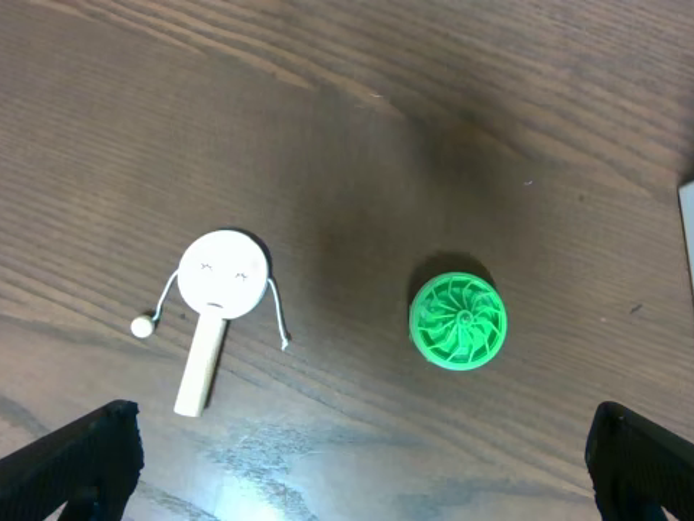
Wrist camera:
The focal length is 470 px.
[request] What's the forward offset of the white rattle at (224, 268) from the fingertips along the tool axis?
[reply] Ignoring sideways offset, the white rattle at (224, 268) is ahead of the fingertips along the approach axis by 0.165 meters.
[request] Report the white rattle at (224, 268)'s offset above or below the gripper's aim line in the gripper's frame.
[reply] For the arm to point straight at the white rattle at (224, 268), its up/down shift in the gripper frame is 0.048 meters down.
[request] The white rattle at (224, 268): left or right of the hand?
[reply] Compared with the jaws, the white rattle at (224, 268) is off to the left.
